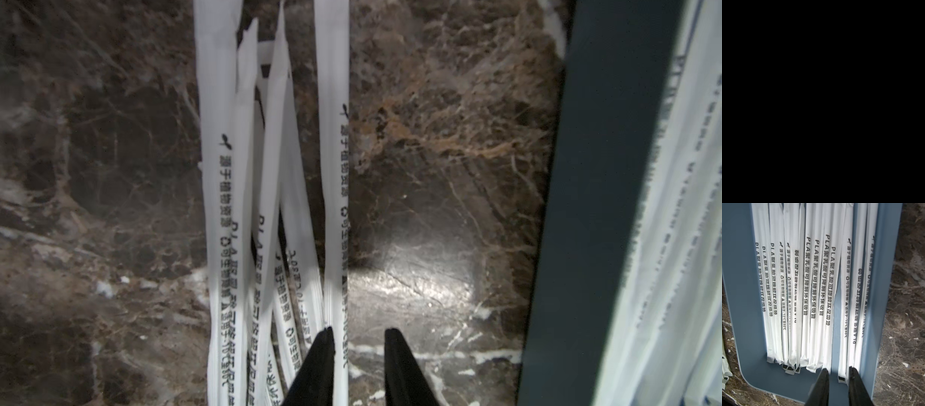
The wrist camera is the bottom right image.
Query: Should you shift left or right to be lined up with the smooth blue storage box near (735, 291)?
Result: left
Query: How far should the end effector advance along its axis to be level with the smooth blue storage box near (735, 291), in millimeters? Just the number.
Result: 71
